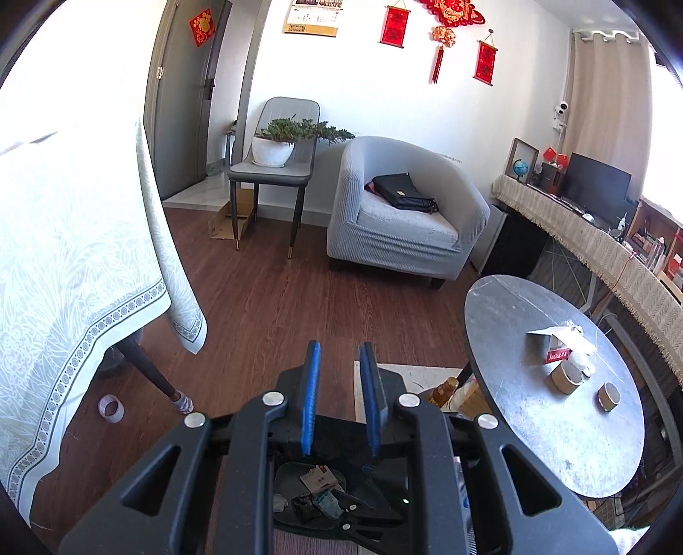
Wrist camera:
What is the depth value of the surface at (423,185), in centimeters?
136.8 centimeters
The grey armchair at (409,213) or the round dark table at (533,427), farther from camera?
The grey armchair
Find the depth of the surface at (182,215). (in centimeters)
157.0 centimeters
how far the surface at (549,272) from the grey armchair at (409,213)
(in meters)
1.187 meters
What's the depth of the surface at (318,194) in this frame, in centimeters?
161.7 centimeters
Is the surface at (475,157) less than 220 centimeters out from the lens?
Yep
